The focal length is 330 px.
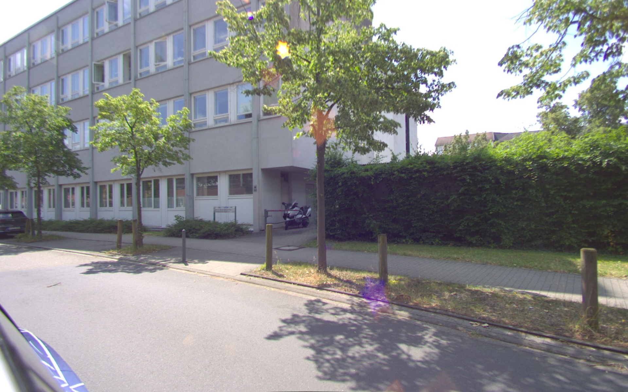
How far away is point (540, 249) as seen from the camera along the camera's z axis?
8.47m

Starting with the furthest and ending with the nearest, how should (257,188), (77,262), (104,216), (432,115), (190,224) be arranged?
(104,216) > (257,188) > (190,224) > (77,262) > (432,115)

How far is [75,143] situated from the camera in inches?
913

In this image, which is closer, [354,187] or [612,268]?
[612,268]

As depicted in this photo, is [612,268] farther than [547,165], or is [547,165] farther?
[547,165]

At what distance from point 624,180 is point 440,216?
4.42 metres

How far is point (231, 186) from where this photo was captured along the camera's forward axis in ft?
54.8

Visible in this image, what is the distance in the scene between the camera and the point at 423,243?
10.1 meters

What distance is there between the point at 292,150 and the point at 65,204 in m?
20.4

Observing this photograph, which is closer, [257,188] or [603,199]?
[603,199]

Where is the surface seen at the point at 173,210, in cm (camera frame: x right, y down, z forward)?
(-764, 88, 1844)

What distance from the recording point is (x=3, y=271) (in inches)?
295

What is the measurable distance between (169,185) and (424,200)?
14.7m

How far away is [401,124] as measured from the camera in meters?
8.36

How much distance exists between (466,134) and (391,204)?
5225 cm

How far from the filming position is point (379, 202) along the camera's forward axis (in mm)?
10992

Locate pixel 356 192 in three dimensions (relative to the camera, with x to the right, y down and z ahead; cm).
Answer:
(169, -9, 1162)

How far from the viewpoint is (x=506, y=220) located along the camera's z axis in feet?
29.7

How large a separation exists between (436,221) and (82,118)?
24.2 m

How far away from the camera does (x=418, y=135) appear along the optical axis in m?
10.4

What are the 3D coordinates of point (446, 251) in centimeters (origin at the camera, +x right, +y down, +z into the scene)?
(347, 138, 824)

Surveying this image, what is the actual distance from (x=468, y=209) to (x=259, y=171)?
902 centimetres

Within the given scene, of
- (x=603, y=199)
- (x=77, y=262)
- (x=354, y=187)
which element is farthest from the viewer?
(x=354, y=187)
